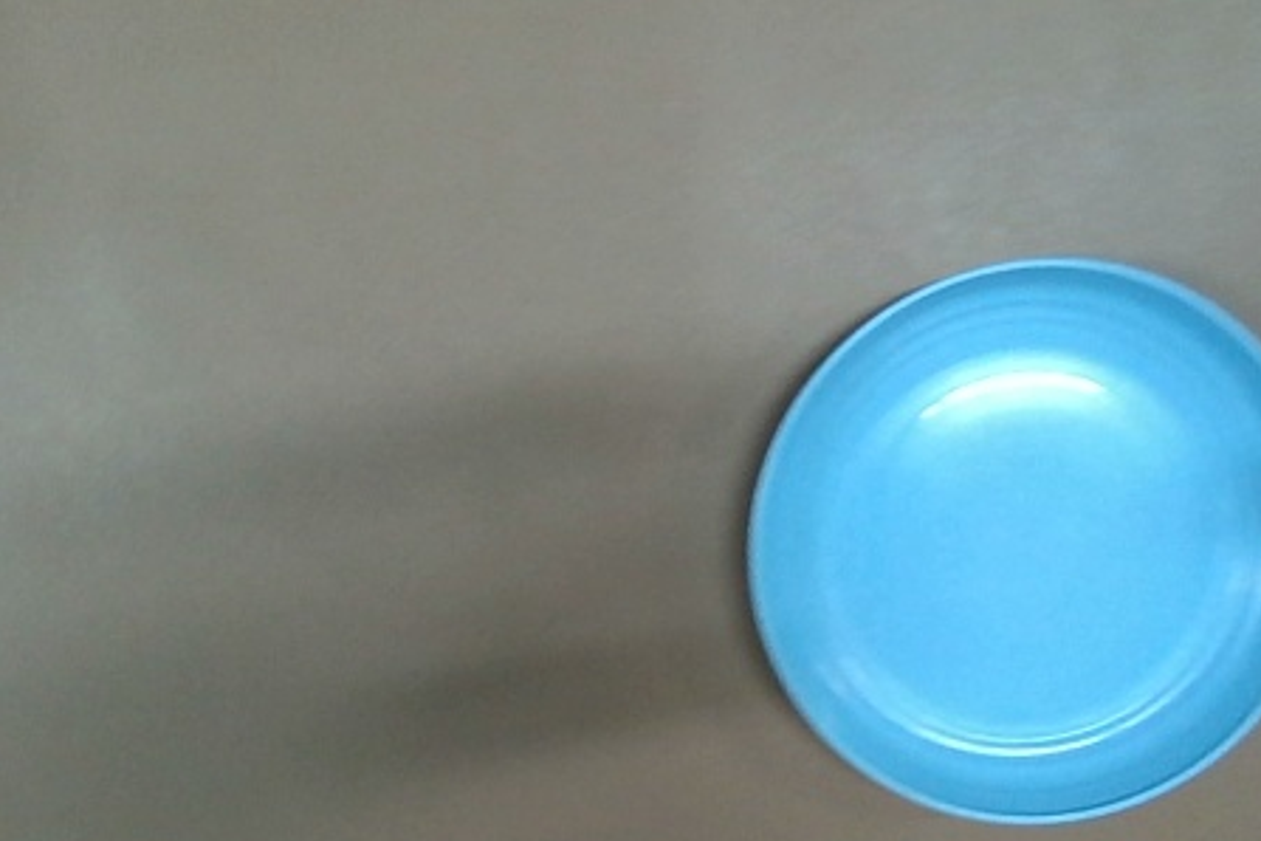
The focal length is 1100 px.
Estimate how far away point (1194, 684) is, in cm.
39.5
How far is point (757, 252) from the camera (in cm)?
38.2
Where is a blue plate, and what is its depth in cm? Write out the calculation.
Pixel: (1042, 543)
Endpoints: (835, 747), (1247, 334)
Size in the image = √((1247 − 835)² + (747 − 334)²) = 583 px
Physical size ≈ 19.8 cm
Distance from the camera = focal length × physical size ÷ size in the image = 1100 × 19.8 ÷ 583 = 37.4 cm
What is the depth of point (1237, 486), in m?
0.387
